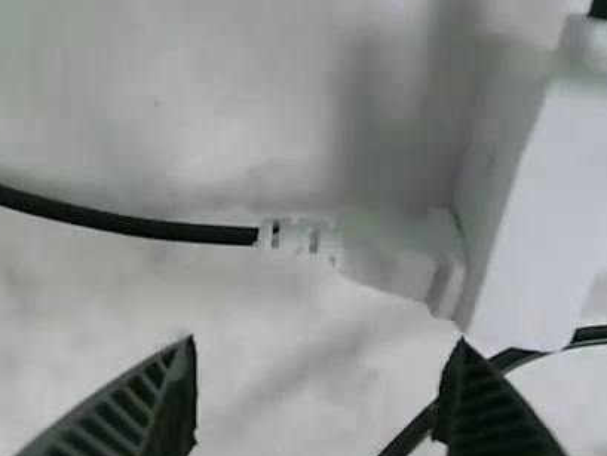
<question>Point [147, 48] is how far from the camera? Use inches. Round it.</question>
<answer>Roughly 4 inches.</answer>
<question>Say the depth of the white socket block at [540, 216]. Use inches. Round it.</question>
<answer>Around 4 inches.</answer>
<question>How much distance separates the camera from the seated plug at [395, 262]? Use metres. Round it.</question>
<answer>Roughly 0.12 metres from the viewpoint.</answer>
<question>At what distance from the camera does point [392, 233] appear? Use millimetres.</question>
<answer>Point [392, 233] sits about 120 millimetres away.</answer>
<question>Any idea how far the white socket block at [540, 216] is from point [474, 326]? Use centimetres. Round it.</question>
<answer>About 2 centimetres, straight-line.</answer>
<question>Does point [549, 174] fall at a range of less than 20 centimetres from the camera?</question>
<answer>yes</answer>
